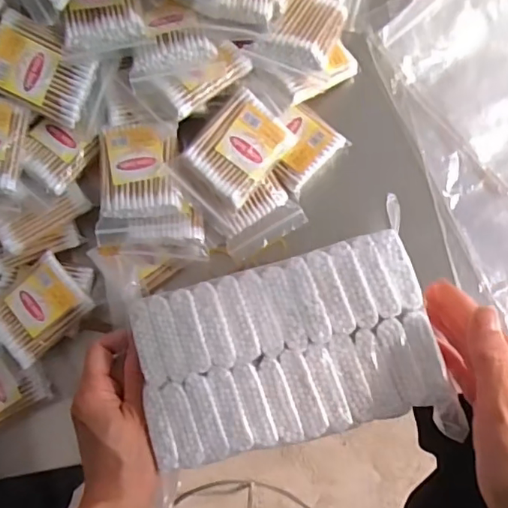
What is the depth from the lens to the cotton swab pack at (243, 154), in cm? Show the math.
Opposite edges: (262, 102), (192, 184)
Physical size across the line of sight ≈ 8.1 cm
Apparent size = sqrt((262 - 192)^2 + (184 - 102)^2) = 108 px
Focal length ≈ 530 px
Distance from the camera = focal length * physical size / apparent size = 530 * 8.1 / 108 = 39.8 cm
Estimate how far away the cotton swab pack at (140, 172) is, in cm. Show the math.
Opposite edges: (140, 125), (140, 218)
Physical size across the line of sight ≈ 6.9 cm
Apparent size = 218 - 125 = 93 px
Distance from the camera = focal length * physical size / apparent size = 530 * 6.9 / 93 = 39.3 cm
